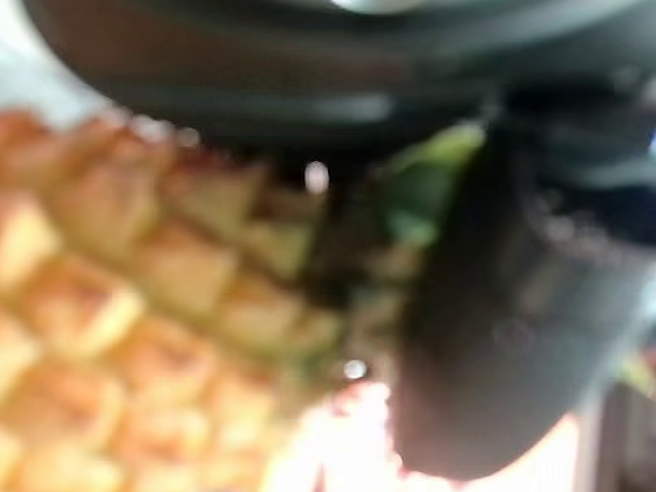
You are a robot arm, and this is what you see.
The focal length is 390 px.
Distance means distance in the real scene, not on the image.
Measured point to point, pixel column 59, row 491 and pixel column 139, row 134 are 6.8 cm apart.
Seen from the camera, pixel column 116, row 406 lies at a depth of 7.4 cm.
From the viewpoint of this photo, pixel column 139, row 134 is 8.4 cm away.
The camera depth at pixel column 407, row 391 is 7.6 cm.
